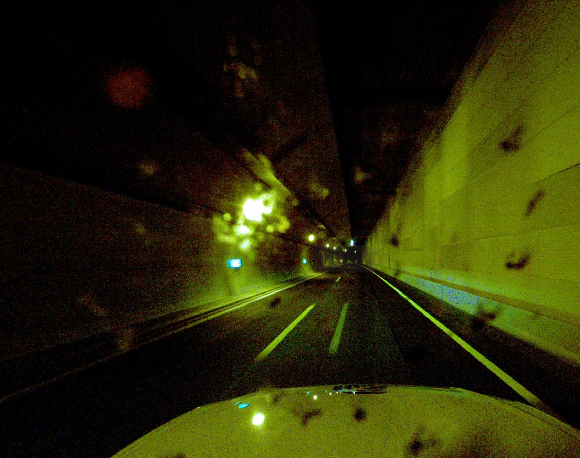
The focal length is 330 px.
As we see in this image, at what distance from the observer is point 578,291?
4837 millimetres

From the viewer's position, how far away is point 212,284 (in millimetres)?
13129

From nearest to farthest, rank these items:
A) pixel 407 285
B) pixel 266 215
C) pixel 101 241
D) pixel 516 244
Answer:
pixel 516 244
pixel 101 241
pixel 407 285
pixel 266 215

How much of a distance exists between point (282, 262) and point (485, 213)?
17.3 metres

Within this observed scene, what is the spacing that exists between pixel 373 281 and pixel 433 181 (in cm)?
776

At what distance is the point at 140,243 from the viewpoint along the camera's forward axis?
31.3ft

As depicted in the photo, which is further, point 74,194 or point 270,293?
point 270,293

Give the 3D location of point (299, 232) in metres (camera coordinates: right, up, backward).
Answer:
(0.98, -0.36, -29.25)

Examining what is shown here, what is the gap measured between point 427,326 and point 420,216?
45.2 ft

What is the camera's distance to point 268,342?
6.32 metres

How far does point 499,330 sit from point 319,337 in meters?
3.65

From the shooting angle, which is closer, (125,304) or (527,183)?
(527,183)

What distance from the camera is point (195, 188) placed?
37.4 feet

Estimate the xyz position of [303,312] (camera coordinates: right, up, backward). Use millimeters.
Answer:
(417, -2374, -9483)

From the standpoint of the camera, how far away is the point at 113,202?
8451 millimetres

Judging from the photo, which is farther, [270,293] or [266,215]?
[266,215]

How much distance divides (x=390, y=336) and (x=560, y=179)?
14.3ft

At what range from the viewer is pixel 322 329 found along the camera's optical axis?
277 inches

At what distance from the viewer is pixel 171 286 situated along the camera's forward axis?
10547 millimetres

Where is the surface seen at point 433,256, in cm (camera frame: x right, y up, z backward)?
(725, -136, -1579)

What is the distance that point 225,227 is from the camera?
47.7 ft

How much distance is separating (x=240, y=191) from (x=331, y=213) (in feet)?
69.4

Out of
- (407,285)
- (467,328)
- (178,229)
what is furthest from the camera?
(407,285)
